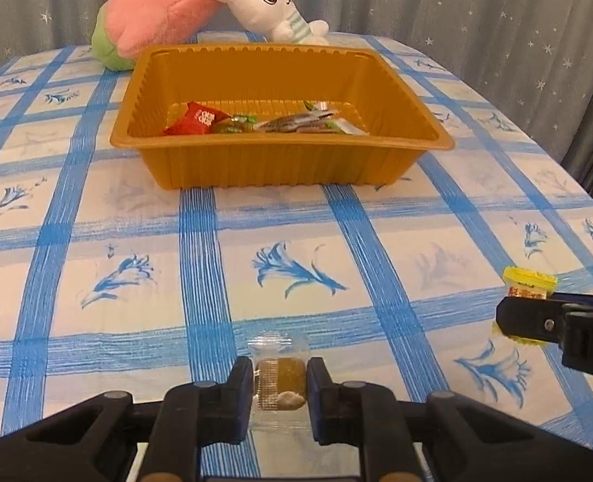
In camera coordinates, the spot at pixel 319,352 has a depth of 23.3 cm.
Behind the spot at pixel 509,263, at a greater camera distance, sits the spot at pixel 111,116, by 10.1 cm.
Of the spot at pixel 497,264 and the spot at pixel 59,287, the camera is farther from the spot at pixel 497,264.
The straight-line distance between the spot at pixel 348,233 and the spot at pixel 509,263 is 14.1 cm.
The spot at pixel 348,233 sits 31.3 cm from the camera.
From where the picture was taken, the spot at pixel 123,245 is about 27.8 cm away.
The 3D distance between the spot at pixel 123,245 and the spot at pixel 319,352 comes to 15.8 cm.
